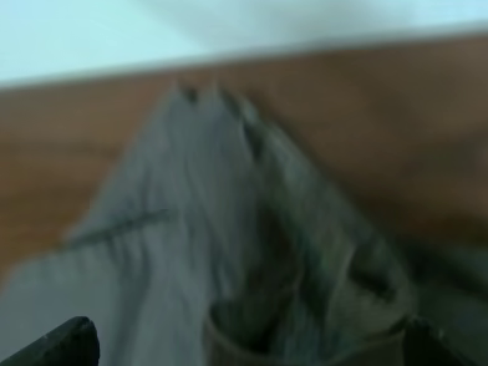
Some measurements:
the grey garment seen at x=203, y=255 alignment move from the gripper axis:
Left: 3.1 cm, then down: 8.0 cm
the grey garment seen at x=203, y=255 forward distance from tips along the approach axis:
14.9 cm
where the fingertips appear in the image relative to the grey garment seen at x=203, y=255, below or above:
Below
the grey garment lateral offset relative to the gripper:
Left: 3.1 cm
